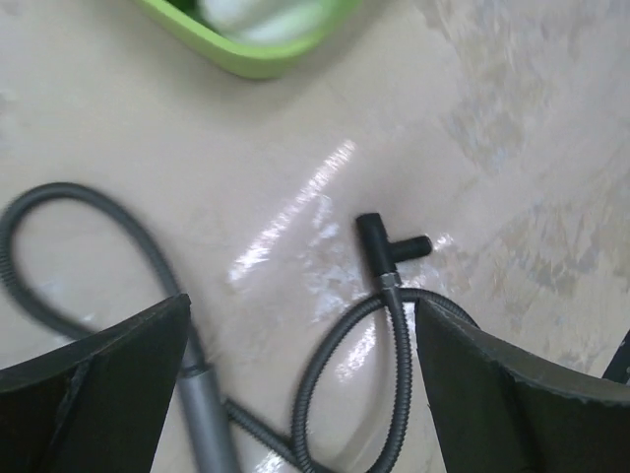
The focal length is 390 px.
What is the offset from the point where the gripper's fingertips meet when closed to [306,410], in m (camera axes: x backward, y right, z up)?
(-0.171, -0.004, -0.118)

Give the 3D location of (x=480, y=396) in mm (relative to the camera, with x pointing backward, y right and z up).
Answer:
(-87, 36, -36)

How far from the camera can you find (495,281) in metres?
0.38

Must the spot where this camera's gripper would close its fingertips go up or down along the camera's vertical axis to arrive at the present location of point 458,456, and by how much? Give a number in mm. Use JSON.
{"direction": "down", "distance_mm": 32}

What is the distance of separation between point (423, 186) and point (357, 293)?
125 millimetres

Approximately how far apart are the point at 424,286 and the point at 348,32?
267mm

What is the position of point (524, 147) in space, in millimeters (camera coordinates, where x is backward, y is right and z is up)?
(-408, 218, 99)

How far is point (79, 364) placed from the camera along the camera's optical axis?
80 mm

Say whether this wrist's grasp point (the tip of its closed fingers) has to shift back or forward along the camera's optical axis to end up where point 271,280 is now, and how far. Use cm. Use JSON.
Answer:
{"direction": "forward", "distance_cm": 19.3}

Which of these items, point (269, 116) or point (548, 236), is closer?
point (269, 116)

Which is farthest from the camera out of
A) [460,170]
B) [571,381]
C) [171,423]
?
[460,170]

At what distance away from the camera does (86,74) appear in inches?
13.26

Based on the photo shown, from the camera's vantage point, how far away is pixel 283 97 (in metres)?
0.37

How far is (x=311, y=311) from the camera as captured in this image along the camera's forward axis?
0.34 metres

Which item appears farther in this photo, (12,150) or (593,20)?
(593,20)

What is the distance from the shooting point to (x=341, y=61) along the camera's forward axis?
0.38 metres

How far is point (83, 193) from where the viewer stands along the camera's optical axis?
31.1 cm

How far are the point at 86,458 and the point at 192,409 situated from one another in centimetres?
22.1

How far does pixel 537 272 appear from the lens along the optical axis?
39.1 cm

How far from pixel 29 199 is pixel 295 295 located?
23.1 centimetres

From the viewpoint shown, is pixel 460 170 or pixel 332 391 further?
pixel 460 170

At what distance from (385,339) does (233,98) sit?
0.869ft

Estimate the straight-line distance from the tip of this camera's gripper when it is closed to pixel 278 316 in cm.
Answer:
19.7

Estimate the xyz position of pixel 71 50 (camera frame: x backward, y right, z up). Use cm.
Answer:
(-33.7, -22.2, 16.8)

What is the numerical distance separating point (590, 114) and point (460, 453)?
471 millimetres

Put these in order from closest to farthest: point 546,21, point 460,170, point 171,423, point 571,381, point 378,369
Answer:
point 571,381
point 171,423
point 378,369
point 460,170
point 546,21

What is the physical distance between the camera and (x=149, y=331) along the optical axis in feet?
0.36
